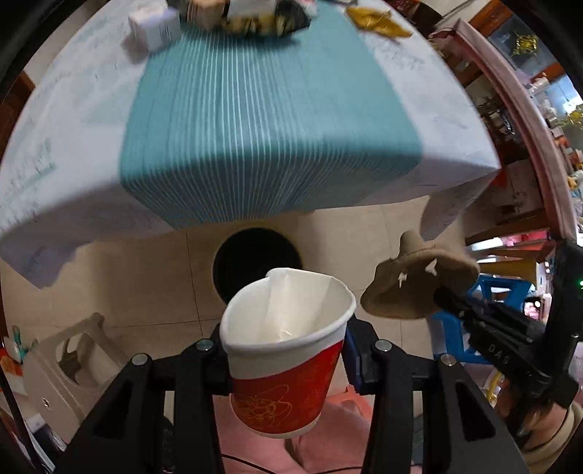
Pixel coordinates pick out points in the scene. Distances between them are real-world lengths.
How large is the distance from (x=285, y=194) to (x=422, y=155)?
0.399 feet

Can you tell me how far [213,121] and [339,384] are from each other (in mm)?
923

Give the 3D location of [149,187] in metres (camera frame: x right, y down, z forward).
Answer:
(-0.090, -0.038, 0.120)

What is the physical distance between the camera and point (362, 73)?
0.485 ft

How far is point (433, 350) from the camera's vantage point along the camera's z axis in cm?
85.6

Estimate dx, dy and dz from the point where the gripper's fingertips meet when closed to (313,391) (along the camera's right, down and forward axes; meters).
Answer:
(0.010, 0.026, -0.050)

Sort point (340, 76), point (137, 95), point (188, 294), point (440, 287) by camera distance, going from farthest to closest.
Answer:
point (188, 294) > point (440, 287) > point (340, 76) > point (137, 95)

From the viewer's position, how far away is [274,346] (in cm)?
6.7

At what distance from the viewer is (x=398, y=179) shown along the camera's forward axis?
187mm

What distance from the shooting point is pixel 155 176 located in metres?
0.114

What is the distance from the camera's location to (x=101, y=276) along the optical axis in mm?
627

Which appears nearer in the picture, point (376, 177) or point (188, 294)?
point (376, 177)

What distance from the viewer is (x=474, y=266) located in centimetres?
13.3

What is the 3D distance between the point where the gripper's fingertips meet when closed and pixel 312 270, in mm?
660

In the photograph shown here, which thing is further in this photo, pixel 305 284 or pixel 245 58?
pixel 245 58

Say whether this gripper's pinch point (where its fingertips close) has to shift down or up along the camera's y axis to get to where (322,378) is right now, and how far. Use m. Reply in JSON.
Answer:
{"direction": "down", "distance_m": 0.020}

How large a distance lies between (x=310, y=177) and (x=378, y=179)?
67mm

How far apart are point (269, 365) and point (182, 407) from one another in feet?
0.109

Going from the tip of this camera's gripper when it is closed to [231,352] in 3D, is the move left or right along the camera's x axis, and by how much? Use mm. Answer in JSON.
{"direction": "left", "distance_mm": 20}

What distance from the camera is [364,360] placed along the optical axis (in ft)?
0.242

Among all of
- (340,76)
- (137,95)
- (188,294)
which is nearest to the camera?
(137,95)

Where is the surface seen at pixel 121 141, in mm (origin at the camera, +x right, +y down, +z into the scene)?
(-111, -69, 104)

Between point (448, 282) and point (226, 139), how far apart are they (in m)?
0.202

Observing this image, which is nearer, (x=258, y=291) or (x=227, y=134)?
(x=258, y=291)

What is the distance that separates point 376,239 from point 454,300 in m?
0.732

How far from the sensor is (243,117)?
121mm

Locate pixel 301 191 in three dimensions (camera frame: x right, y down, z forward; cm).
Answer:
(0.9, -4.6, 18.2)
